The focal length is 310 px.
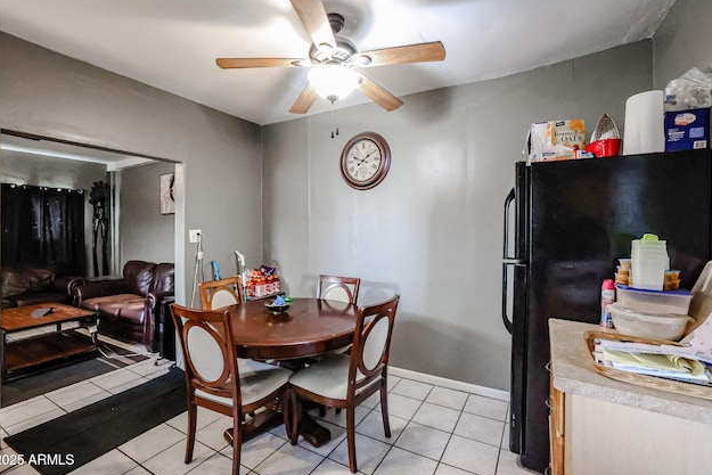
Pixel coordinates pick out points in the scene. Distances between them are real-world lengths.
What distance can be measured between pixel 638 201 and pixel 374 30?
162cm

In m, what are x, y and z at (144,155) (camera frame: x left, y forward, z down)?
(1.72, 2.56, -0.67)

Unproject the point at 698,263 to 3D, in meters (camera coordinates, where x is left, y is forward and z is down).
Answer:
(-1.44, 1.32, 0.11)

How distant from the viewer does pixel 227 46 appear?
2012 millimetres

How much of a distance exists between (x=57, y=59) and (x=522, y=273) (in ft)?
10.5

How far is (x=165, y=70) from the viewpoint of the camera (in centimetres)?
233

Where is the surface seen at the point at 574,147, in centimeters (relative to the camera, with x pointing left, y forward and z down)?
(-113, 162, -46)

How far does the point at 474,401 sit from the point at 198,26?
3.11m

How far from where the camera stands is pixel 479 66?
2.25 m

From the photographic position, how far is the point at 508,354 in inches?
93.0

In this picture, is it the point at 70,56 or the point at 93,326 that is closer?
the point at 70,56

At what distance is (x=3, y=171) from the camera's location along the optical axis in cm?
455

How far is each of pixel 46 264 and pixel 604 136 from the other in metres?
6.74

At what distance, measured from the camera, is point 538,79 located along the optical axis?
2246 mm

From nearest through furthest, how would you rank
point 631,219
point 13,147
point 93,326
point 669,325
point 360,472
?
point 669,325, point 631,219, point 360,472, point 93,326, point 13,147

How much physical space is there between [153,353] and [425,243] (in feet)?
9.89

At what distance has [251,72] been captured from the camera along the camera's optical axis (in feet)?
7.69

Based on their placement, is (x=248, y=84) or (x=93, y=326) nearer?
(x=248, y=84)

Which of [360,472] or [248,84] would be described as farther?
[248,84]

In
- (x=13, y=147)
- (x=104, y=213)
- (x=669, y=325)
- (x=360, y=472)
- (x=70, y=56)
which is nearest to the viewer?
(x=669, y=325)

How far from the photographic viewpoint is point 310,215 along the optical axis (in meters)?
3.29

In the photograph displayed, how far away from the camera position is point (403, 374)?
9.20ft

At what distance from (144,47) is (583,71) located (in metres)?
2.89
